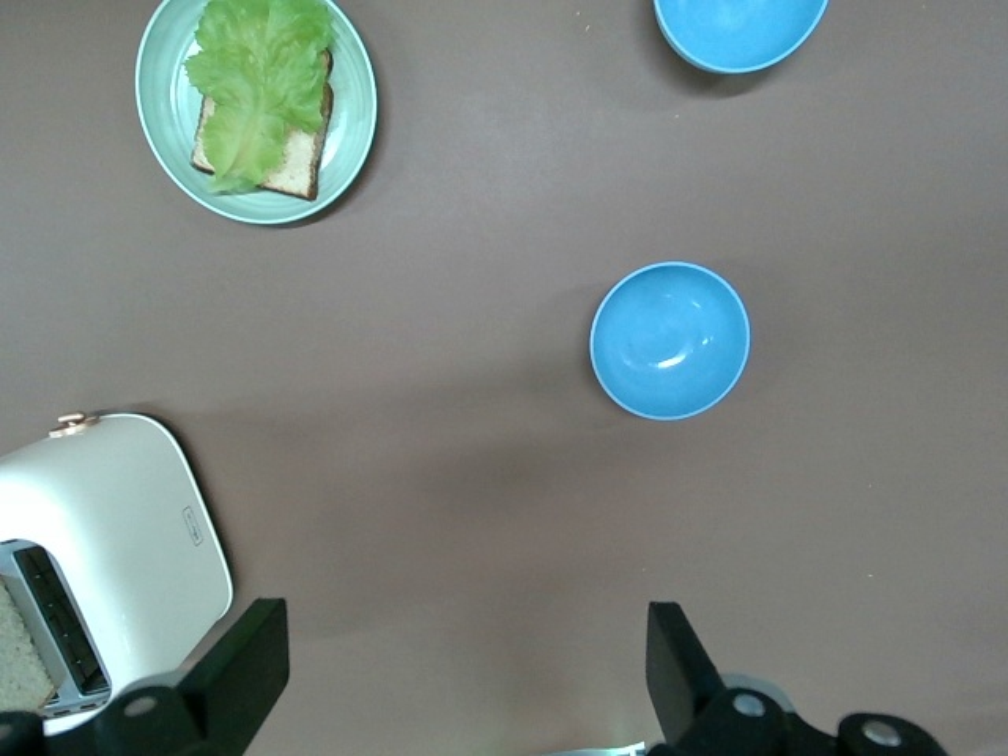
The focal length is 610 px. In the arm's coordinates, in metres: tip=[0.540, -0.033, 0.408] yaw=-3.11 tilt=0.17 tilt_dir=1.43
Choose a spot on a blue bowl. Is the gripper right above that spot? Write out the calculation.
Blue bowl: pixel (670, 329)
Going straight down, the gripper lands at: (510, 339)
Offset right in the image ≈ 0.144 m
Offset up in the image ≈ 0.008 m
Image right, in the arm's axes = (cos(yaw), sin(yaw)) = (cos(-3.11), sin(-3.11)) = (-1.000, -0.032)
Image up, in the arm's axes = (-sin(yaw), cos(yaw)) = (0.032, -1.000)
Move = offset right × image right + offset up × image up = 0.144 × (-1.000, -0.032) + 0.008 × (0.032, -1.000) = (-0.144, -0.013) m
Goal = tip + move = (0.540, -0.033) + (-0.144, -0.013) = (0.396, -0.046) m
Distance to move = √((-0.144)² + (-0.013)²) = 0.145 m
Lined up (within 0.02 m)? 0.145 ≥ 0.02, so no
